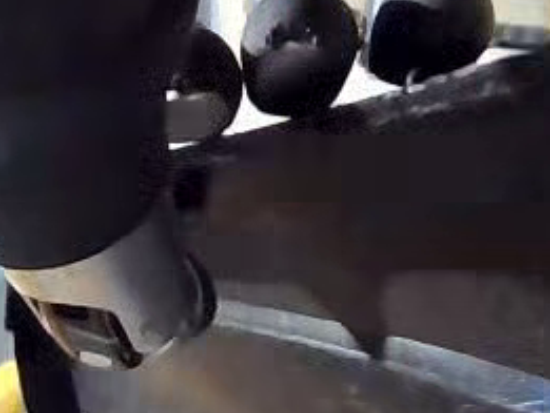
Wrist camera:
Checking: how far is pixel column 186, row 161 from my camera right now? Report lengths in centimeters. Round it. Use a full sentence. From where the picture was taken, pixel column 186, row 161 is about 12cm away.
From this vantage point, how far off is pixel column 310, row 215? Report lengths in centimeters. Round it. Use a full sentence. The distance between the lens and pixel column 310, row 215 is 11cm.
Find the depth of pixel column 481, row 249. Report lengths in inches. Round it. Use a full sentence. Measured from the camera, pixel column 481, row 249 is 4in away.
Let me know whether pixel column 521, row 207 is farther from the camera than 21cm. no
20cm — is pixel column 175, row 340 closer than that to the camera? yes
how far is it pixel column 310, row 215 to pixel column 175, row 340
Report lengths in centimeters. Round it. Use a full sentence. The vector from pixel column 310, row 215 to pixel column 175, row 340 has a length of 3cm.
